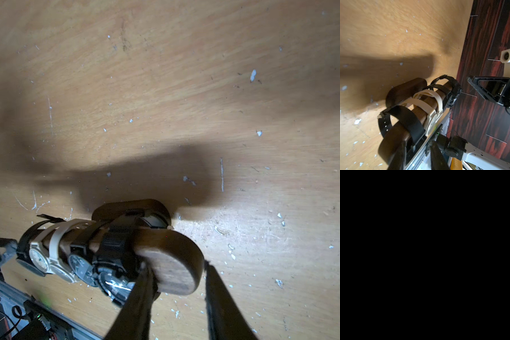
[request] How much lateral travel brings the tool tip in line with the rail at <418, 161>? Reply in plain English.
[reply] The lateral move that lines the hand up with the rail at <418, 161> is 0.9 centimetres right.
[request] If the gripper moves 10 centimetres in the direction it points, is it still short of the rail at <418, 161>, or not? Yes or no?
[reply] yes
